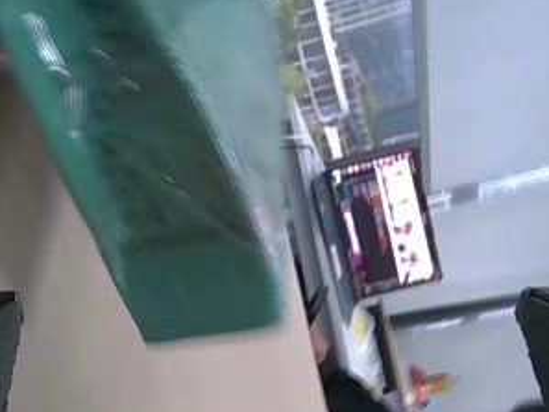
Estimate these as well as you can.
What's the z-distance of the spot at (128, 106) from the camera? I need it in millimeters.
It's 107mm away.
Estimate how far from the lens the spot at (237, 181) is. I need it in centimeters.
Roughly 11.8cm from the viewpoint.
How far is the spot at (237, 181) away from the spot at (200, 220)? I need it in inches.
Estimated: 0.4in.
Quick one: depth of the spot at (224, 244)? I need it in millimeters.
Roughly 123mm.
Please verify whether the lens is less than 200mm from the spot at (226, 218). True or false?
true
